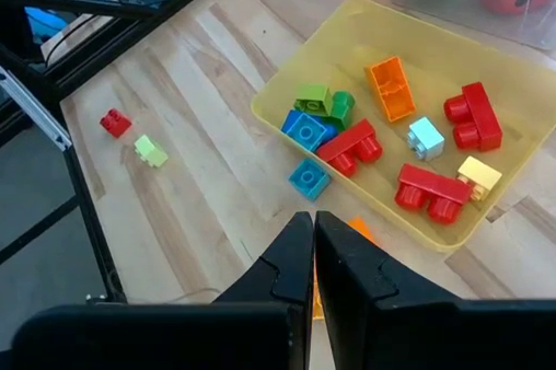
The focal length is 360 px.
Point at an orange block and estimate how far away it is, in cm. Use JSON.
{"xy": [387, 80], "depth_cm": 38.4}
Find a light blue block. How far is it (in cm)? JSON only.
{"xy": [426, 140], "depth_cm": 35.0}
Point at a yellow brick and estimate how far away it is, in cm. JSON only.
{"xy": [475, 172], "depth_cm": 32.1}
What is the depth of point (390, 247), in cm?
35.2
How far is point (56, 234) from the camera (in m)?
1.57
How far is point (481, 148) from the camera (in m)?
0.35
